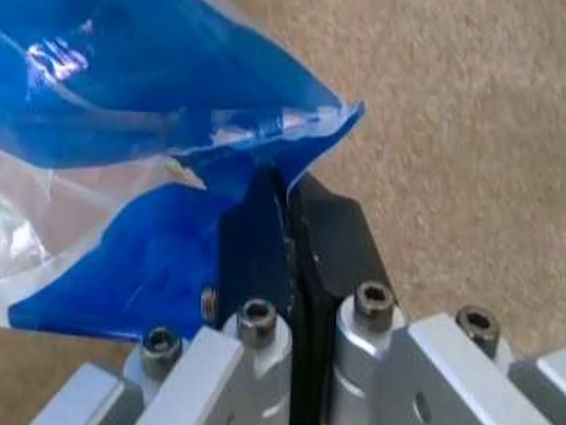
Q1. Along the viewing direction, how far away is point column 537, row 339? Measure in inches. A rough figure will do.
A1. The camera is 14 in from point column 537, row 339.

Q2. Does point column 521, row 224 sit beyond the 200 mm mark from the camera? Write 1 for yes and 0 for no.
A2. 1

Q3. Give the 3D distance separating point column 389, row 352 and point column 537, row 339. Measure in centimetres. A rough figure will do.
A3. Roughly 32 cm.

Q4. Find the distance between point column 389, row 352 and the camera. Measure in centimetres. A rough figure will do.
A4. The depth is 9 cm.

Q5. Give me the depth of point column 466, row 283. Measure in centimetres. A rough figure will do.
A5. Close to 37 cm.

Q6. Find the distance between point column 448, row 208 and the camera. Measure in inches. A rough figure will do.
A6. 15 in or so.

